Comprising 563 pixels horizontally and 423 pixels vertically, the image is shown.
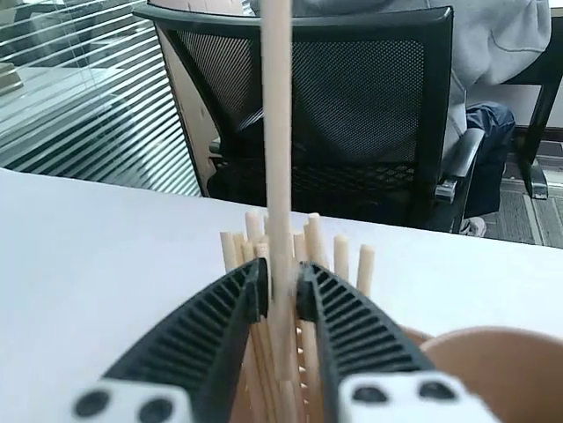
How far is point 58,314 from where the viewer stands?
1.216 ft

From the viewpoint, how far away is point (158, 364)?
3.36 inches

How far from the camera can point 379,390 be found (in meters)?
0.08

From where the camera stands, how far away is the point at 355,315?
0.333 feet

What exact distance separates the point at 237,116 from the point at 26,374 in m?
0.52

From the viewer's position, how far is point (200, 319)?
101 mm

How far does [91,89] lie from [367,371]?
1049mm

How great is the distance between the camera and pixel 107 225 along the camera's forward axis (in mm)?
468

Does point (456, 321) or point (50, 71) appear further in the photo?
point (50, 71)

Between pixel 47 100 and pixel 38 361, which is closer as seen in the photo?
pixel 38 361

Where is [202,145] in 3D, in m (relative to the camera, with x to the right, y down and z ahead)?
(-0.215, -0.173, 1.162)

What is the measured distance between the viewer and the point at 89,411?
0.07 metres

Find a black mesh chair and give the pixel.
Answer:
[352,106]

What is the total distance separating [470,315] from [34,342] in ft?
1.21

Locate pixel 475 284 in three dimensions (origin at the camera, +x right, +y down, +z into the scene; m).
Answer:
(0.171, 0.068, 0.344)

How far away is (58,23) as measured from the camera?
87.3cm

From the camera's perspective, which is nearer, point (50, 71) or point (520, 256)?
point (520, 256)

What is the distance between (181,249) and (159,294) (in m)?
0.06
